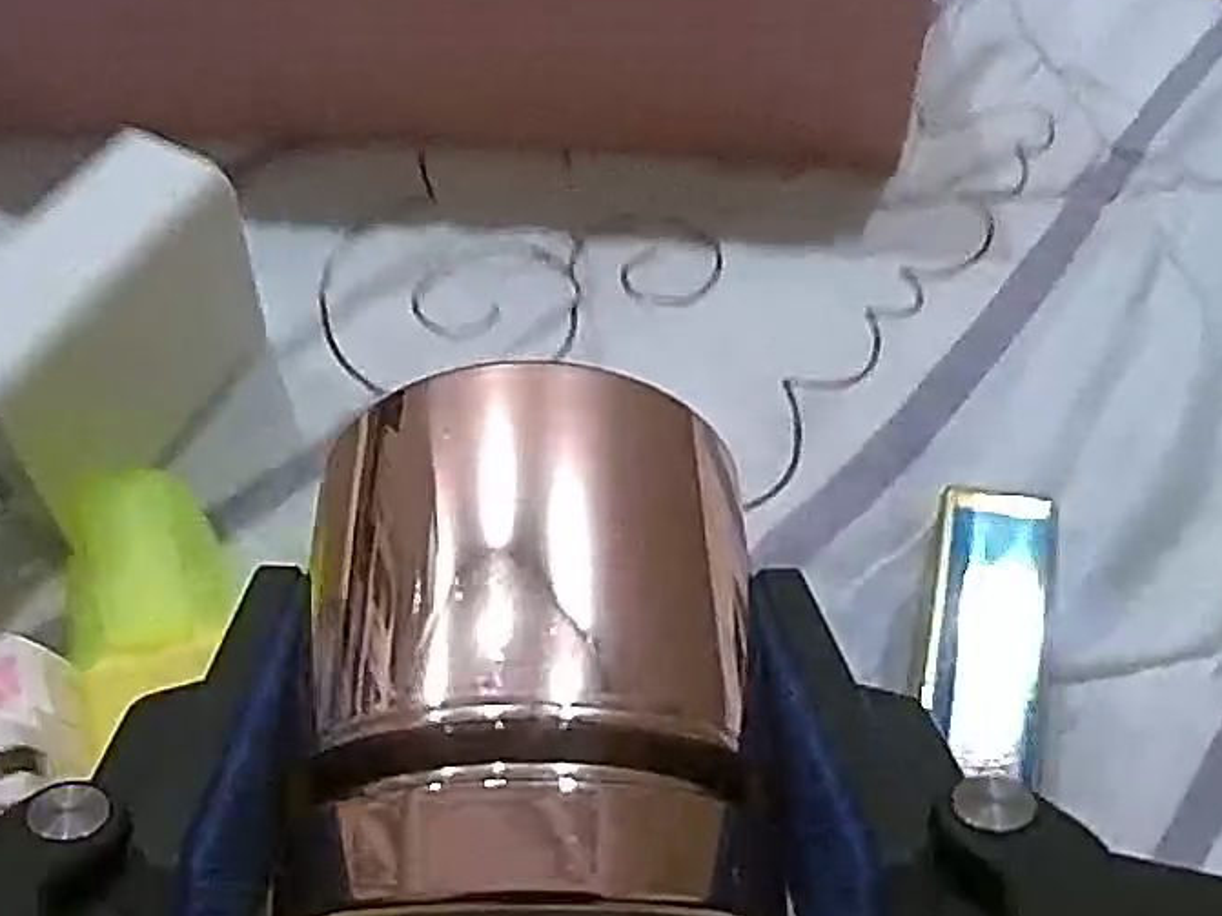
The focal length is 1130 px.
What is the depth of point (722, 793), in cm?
8.9
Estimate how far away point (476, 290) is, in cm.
18.1
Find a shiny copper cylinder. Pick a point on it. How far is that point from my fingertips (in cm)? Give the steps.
Where the fingertips would meet: pixel (528, 628), depth ≈ 12.9 cm
Shiny copper cylinder: pixel (527, 561), depth ≈ 9.7 cm
Ahead = object depth − fingertip depth = 9.7 − 12.9 = -3.2 cm
Right of the fingertips ≈ 0.0 cm
Down from the fingertips ≈ -1.5 cm
Distance = √(ahead² + right² + down²) = √((-3.2)² + 0.0² + (-1.5)²) = 3.5 cm
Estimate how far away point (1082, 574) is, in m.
0.137
